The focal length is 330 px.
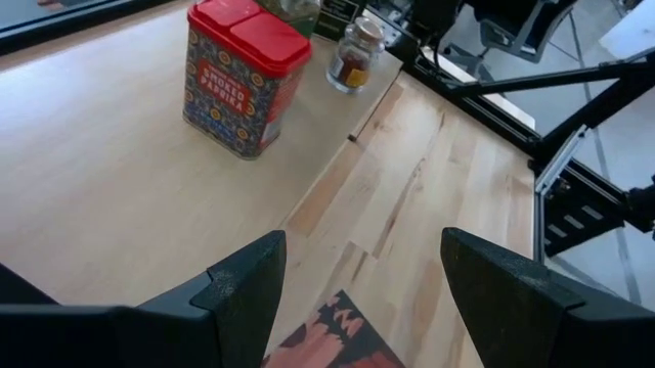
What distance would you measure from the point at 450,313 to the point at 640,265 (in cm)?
258.2

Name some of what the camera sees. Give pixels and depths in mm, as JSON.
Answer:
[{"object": "red box", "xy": [241, 76], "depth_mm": 187}]

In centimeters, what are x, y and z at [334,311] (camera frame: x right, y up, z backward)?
(0.5, -13.0, -34.5)

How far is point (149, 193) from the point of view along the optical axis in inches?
7.73

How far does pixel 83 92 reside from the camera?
0.714 feet

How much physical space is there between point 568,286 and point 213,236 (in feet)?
0.578

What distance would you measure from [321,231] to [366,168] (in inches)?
5.54

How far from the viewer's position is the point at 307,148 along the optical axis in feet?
0.873

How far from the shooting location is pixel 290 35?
7.76 inches

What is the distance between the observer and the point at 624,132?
10.545 feet

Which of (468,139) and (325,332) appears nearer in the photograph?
(325,332)

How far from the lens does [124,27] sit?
471mm

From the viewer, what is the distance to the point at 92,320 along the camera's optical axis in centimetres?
3.5

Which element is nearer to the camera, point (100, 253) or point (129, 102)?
point (100, 253)

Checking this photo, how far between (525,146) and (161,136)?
734mm

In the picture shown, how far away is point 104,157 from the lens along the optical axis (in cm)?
19.8

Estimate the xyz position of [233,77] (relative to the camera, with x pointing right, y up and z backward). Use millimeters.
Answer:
(-55, 63, -191)

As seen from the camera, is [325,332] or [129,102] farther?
[325,332]
